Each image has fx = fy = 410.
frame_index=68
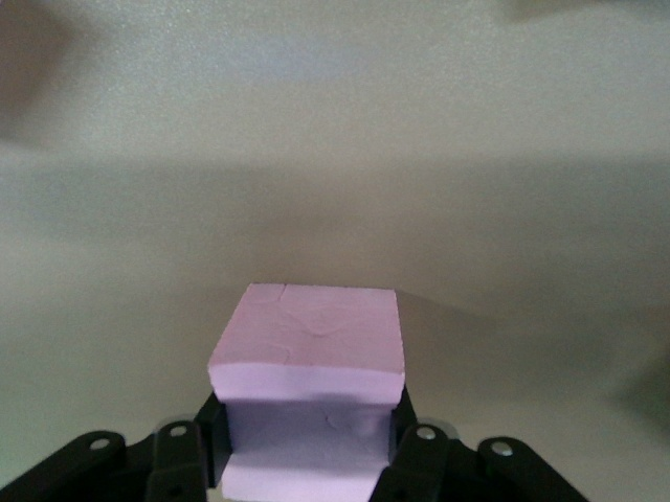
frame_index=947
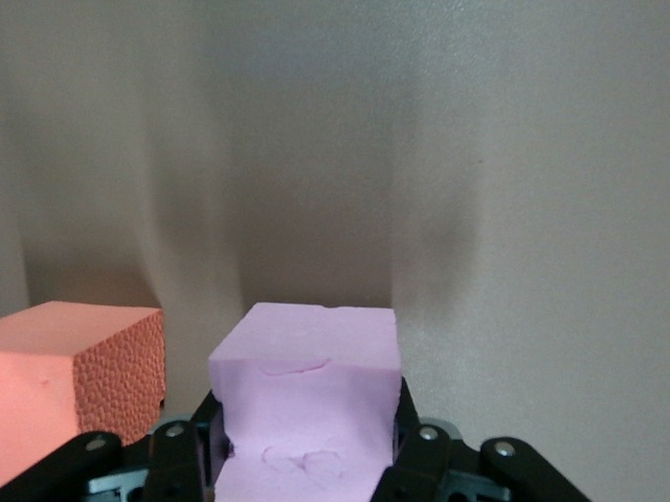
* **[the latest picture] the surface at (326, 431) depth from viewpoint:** 128 mm.
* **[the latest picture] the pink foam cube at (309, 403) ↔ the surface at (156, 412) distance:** 116 mm.
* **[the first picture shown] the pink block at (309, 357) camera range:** 125 mm.
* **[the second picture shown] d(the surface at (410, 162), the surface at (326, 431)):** 112 mm.
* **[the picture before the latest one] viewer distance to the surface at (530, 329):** 180 mm.
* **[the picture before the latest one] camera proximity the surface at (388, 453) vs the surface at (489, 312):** The surface at (388, 453).
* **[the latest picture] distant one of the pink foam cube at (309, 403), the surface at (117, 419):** The surface at (117, 419).
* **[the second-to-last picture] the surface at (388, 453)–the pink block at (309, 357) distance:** 42 mm.
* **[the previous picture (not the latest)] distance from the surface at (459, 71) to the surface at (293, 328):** 109 mm.
